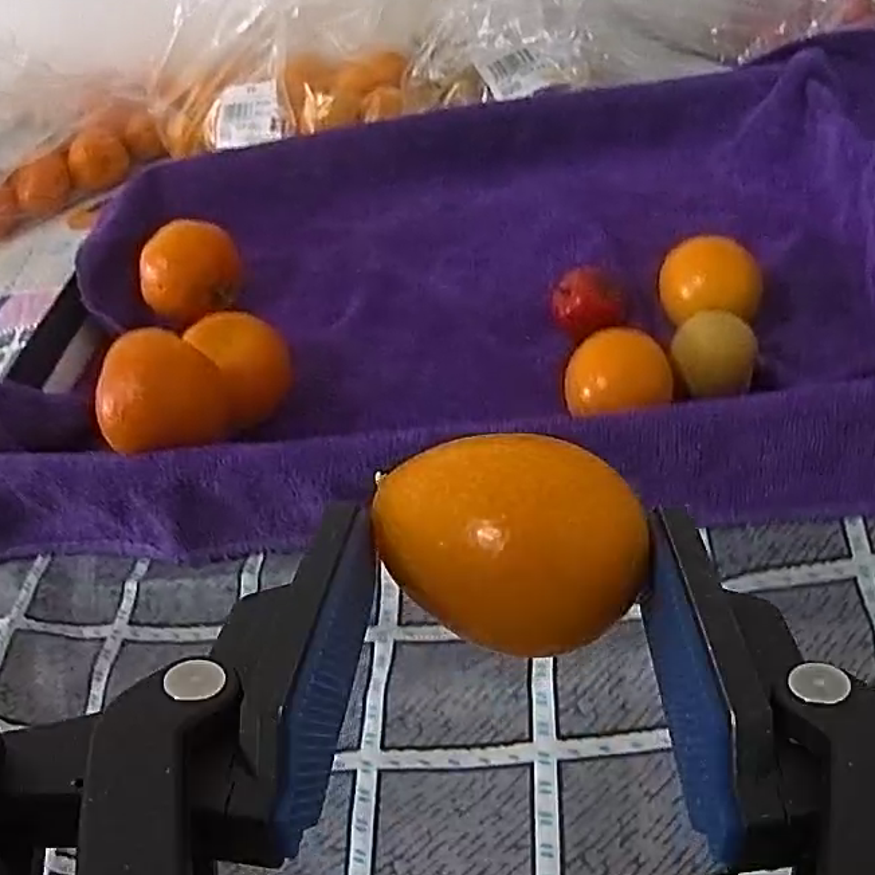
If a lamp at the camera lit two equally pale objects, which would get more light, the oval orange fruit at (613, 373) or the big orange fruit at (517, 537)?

the big orange fruit

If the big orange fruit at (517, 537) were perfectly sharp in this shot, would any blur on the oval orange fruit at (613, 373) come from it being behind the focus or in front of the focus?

behind the focus

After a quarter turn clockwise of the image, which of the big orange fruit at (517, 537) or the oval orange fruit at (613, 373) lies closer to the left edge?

the big orange fruit

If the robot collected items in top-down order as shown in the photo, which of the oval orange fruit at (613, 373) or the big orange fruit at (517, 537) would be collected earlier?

the oval orange fruit

